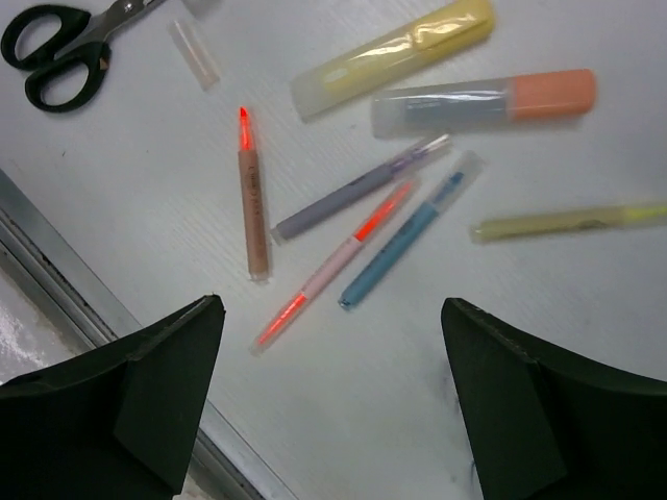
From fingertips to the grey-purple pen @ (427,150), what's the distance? It measures 132mm.
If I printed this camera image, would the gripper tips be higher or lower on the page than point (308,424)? In the camera image, the gripper tips appear higher than point (308,424).
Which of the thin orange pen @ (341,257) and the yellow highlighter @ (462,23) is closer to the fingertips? That's the thin orange pen.
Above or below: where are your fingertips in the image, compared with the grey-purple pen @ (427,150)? In the image, the fingertips are below the grey-purple pen @ (427,150).
